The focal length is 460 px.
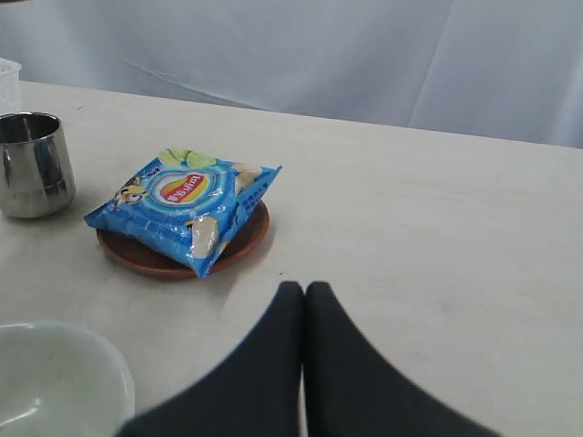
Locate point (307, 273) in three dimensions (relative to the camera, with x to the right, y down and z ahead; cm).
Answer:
(1.4, 4.8, 40.6)

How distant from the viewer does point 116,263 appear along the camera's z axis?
399 mm

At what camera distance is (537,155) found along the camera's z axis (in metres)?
0.648

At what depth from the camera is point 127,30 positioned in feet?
2.932

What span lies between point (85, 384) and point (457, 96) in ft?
2.678

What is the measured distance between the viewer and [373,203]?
1.673 feet

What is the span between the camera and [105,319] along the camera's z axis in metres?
0.350

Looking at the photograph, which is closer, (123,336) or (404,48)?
(123,336)

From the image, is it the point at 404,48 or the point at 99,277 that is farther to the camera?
the point at 404,48

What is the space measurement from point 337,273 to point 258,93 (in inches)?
24.32

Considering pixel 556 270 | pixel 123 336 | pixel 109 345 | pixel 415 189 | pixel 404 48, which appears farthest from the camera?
pixel 404 48

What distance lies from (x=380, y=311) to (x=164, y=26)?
747 millimetres

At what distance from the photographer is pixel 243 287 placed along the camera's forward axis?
38.6 cm

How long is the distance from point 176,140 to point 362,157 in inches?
9.84

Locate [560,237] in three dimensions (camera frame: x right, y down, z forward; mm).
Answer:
(280, 20, 482)

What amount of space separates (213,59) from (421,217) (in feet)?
1.980

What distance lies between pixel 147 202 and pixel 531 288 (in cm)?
34.7

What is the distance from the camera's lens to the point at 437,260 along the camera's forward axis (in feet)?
1.430

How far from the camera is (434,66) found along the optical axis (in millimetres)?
853

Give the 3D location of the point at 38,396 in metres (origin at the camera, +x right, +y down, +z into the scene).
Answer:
(-0.150, 0.105, 0.278)

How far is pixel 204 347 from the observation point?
335mm

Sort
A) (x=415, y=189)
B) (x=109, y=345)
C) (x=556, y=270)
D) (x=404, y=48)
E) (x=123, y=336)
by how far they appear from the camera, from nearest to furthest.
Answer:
(x=109, y=345), (x=123, y=336), (x=556, y=270), (x=415, y=189), (x=404, y=48)

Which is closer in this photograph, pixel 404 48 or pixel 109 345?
pixel 109 345
